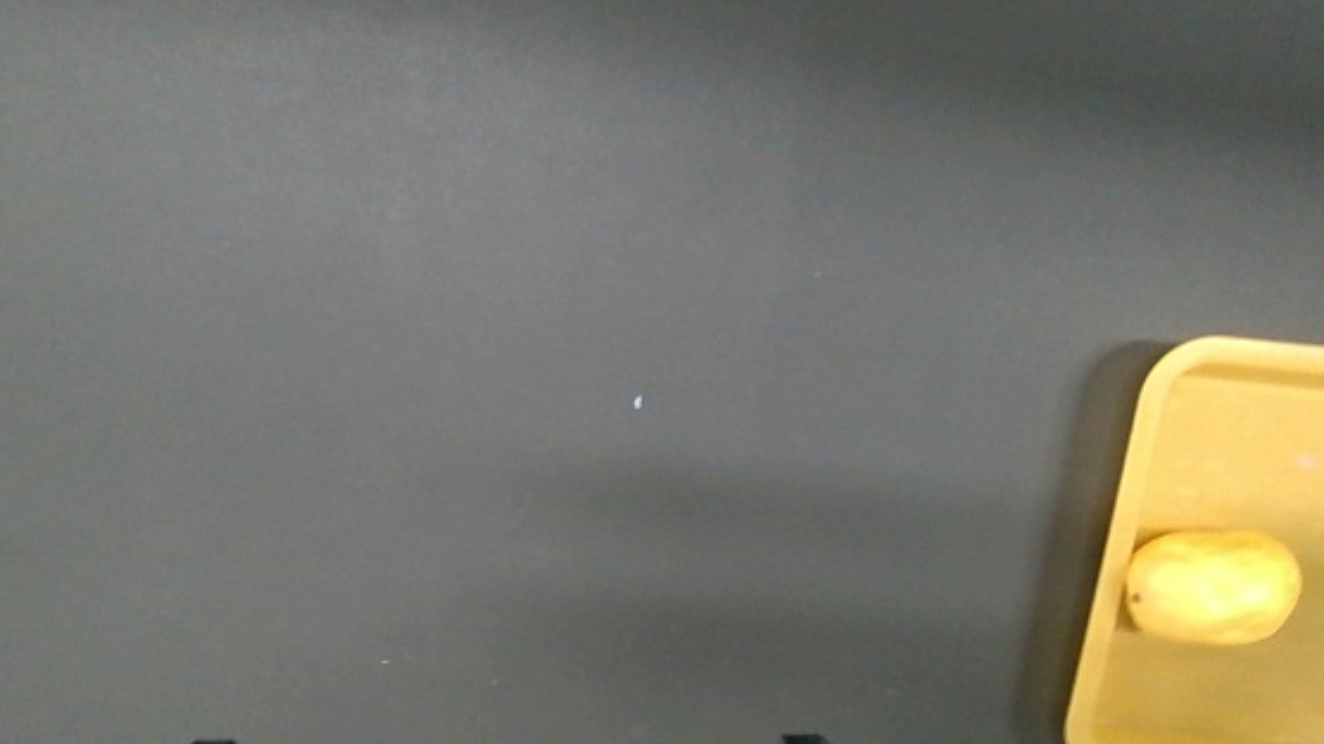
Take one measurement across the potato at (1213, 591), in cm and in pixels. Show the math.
Actual size ≈ 6.1 cm
Opposite edges: (1213, 531), (1213, 642)
Size in the image = 642 − 531 = 111 px
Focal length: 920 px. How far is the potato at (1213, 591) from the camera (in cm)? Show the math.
Depth = focal length × actual size ÷ size in the image = 920 × 6.1 ÷ 111 = 50.6 cm
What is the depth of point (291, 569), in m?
0.549
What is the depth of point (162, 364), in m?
0.527
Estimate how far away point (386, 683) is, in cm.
56.2
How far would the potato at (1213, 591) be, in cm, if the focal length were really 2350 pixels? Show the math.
Depth = focal length × actual size ÷ size in the image = 2350 × 6.1 ÷ 111 = 129.1 cm
